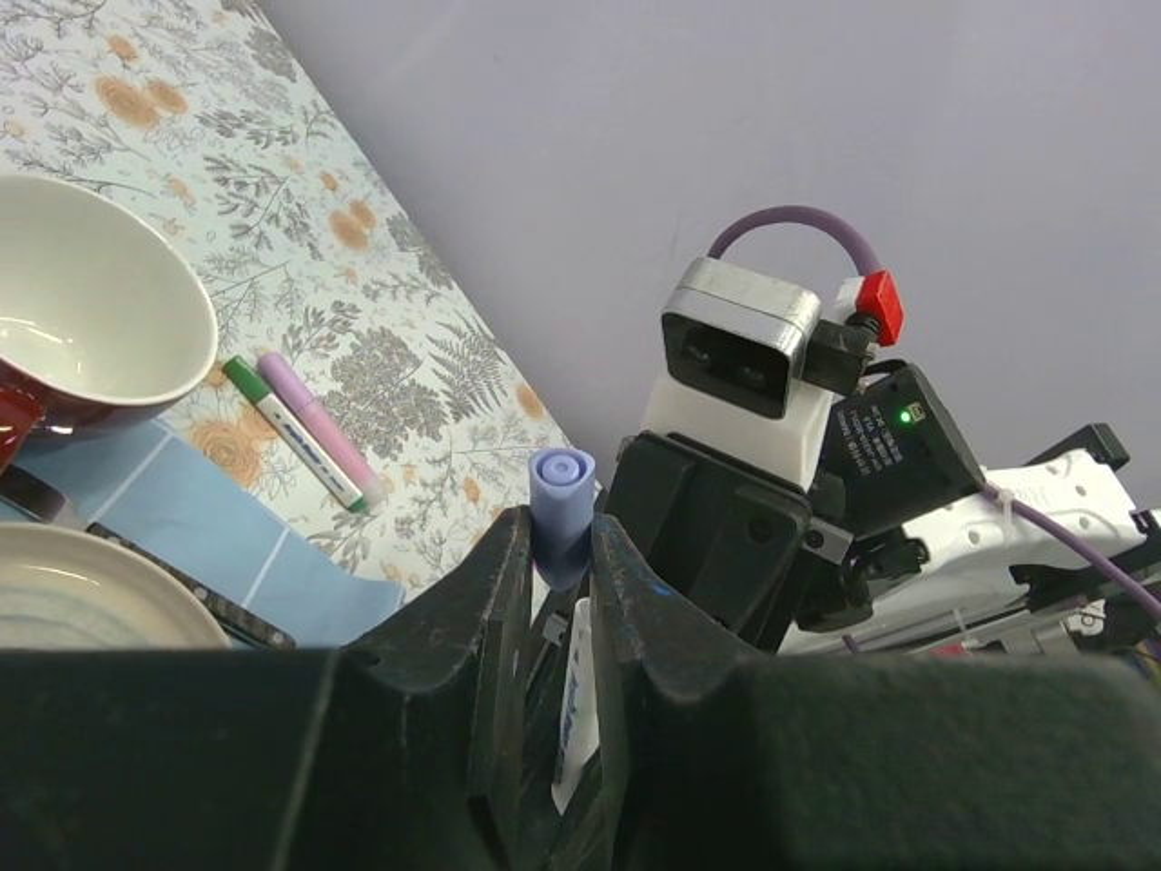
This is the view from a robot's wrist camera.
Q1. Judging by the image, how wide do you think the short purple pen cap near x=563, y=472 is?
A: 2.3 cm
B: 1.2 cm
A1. B: 1.2 cm

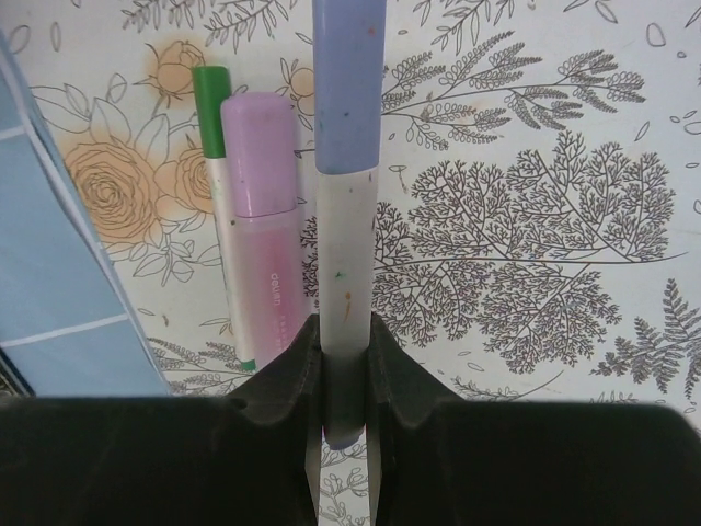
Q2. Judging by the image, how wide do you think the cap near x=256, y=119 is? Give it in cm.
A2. 2.3 cm

